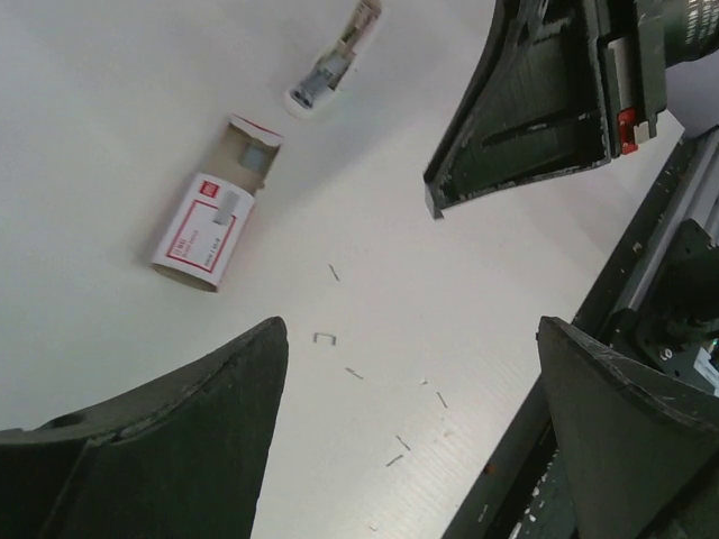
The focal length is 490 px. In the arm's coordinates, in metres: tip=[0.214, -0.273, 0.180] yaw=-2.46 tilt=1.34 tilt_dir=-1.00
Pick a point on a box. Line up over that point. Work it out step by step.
Box: at (196, 247)
Going straight down, the gripper lands at: (294, 412)
Offset right in the image ~ -0.071 m
Offset up in the image ~ 0.086 m
Image right, in the arm's axes = (cos(yaw), sin(yaw)) = (cos(-2.46), sin(-2.46)) = (-0.777, -0.630)
Image up, in the arm's axes = (-sin(yaw), cos(yaw)) = (0.630, -0.777)
Move = offset right * image right + offset up * image up = -0.071 * (-0.777, -0.630) + 0.086 * (0.630, -0.777) = (0.109, -0.022) m
Goal = tip + move = (0.214, -0.273) + (0.109, -0.022) = (0.323, -0.295) m
Distance to move = sqrt(0.109**2 + (-0.022)**2) = 0.111 m
Lined up before the move (within 0.02 m)? 0.111 >= 0.02, so no
